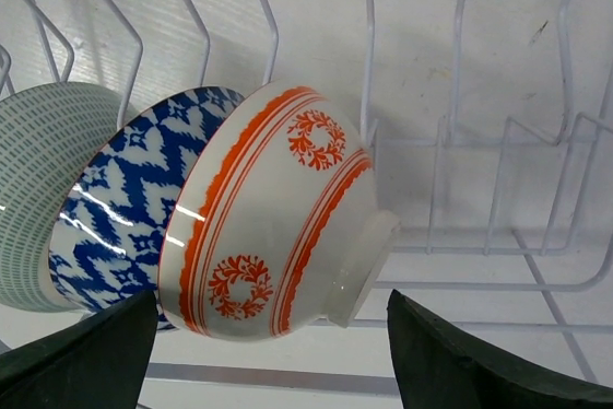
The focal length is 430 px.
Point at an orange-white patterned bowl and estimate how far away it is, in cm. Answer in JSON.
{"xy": [278, 237], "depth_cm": 13.6}
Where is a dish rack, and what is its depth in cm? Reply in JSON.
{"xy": [584, 130], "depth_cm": 21.9}
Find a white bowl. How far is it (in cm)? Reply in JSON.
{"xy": [0, 183], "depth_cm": 15.3}
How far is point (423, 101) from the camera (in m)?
0.226
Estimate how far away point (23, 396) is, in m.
0.077
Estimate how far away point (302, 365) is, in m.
0.329
